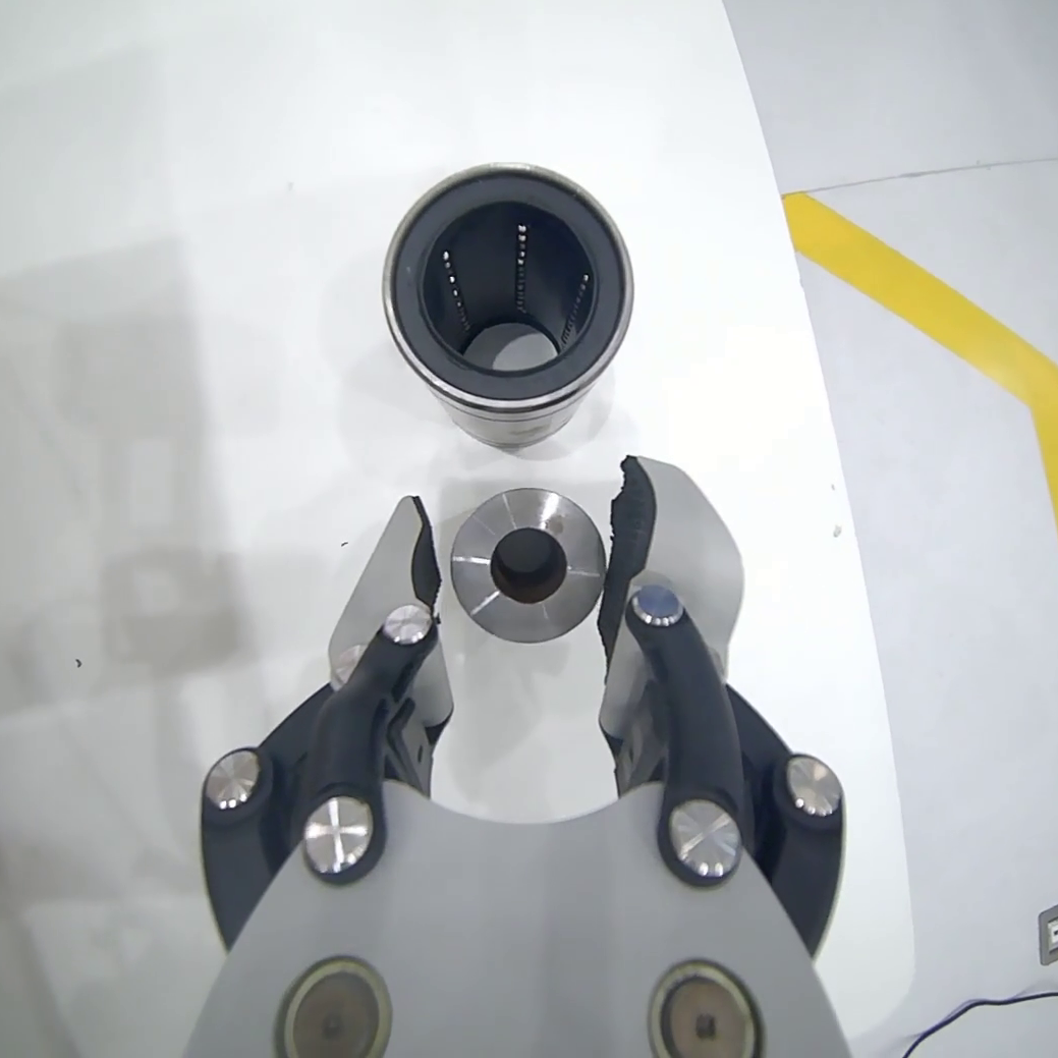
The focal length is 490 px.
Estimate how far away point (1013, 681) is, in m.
0.770
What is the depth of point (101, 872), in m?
0.162
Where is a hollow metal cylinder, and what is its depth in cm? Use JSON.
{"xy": [507, 272], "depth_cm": 12.8}
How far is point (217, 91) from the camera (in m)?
0.162
